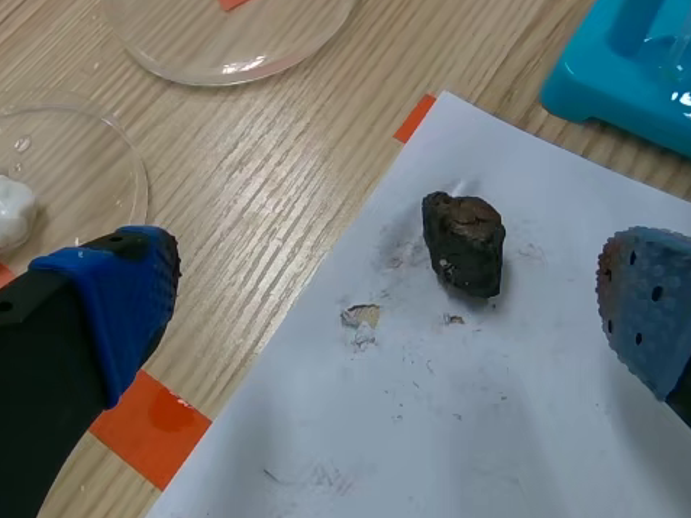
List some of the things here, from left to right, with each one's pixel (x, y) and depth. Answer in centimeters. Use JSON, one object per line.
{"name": "orange tape strip", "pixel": [151, 429], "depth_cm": 14.4}
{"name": "orange tape strip", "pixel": [413, 120], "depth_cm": 17.3}
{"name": "dark brown rock", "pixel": [464, 236], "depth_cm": 13.3}

